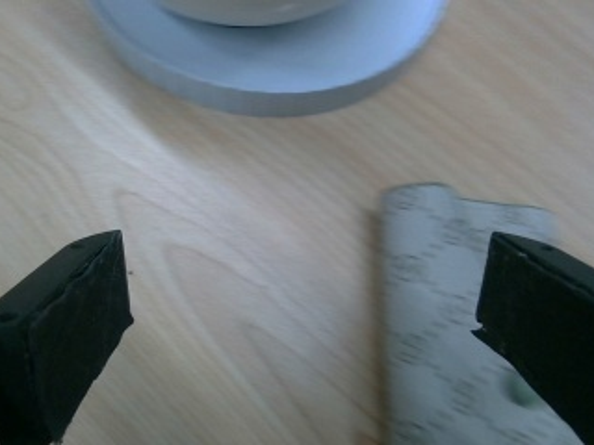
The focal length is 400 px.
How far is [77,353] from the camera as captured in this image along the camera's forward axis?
67 mm

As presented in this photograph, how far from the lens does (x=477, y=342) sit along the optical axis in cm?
11.9

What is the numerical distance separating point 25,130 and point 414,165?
15.3 cm

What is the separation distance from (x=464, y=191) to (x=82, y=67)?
164 mm

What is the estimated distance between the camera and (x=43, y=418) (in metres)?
0.058

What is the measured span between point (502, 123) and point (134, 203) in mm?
157

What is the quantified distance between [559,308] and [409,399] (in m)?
0.056

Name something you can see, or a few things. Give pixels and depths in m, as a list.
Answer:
- pale printed strip (442, 306): 0.122 m

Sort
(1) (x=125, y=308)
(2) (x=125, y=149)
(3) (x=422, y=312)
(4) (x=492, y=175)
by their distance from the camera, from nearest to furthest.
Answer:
1. (1) (x=125, y=308)
2. (3) (x=422, y=312)
3. (2) (x=125, y=149)
4. (4) (x=492, y=175)

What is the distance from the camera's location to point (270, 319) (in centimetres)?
13.7

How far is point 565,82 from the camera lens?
19.6cm

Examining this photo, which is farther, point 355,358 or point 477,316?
point 355,358

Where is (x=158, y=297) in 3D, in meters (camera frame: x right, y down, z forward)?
(-0.047, 0.025, 0.133)

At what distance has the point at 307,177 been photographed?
0.157m

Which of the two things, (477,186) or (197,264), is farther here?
(477,186)

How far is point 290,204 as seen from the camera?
153 mm

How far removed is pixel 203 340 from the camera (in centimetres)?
13.1

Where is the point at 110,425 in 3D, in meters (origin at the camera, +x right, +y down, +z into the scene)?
(-0.057, 0.062, 0.118)
